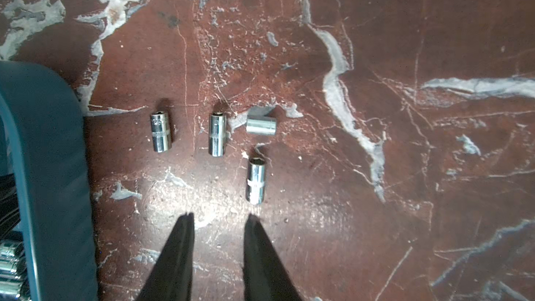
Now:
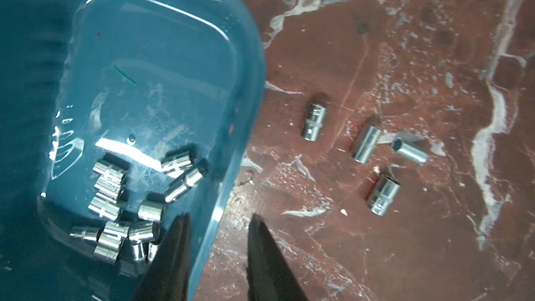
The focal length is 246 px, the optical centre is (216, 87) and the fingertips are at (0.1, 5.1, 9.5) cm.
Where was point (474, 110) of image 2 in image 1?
[310, 58]
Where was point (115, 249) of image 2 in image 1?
out of view
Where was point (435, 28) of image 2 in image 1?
out of view
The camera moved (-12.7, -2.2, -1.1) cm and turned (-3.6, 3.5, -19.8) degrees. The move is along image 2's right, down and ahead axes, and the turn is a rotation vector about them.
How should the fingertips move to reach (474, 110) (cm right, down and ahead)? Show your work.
In image 1: (310, 58)
Lens distortion: small
Corrected for the turn = (310, 58) rotated by (3.6, -3.5, 19.8) degrees = (301, 74)
Parallax in x = 301 - 474 = -173 px
Pixels from centre = 301 - 216 = 85 px
Depth = (focal length * move right - pixels from centre * move ahead) / parallax = (246 * (-12.7) - 85 * (-1.1)) / (-173) = (-3124.2 - (-93.5)) / (-173) = -3030.7 / (-173) = 17.5 cm
Right of the camera = (x - centre x) * depth / focal length = (474 - 216) * 17.5 / 246 = 18.4 cm
Down from the camera = (y - centre y) * depth / focal length = (110 - 87) * 17.5 / 246 = 1.6 cm
Offset = (right, down, depth) - fingertips = (18.4, 1.6, 17.5) - (0.1, 5.1, 9.5) = (18.3, -3.5, 8.0) cm
Between the fingers? no
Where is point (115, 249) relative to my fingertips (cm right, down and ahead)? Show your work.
In image 1: out of view, so can't triangulate
Depth ~ 21.0 cm
Right of the camera ~ -8.6 cm
Down from the camera ~ 12.9 cm
Offset = (right, down, depth) - fingertips = (-8.6, 12.9, 21.0) - (0.1, 5.1, 9.5) = (-8.7, 7.8, 11.5) cm
Between the fingers? no
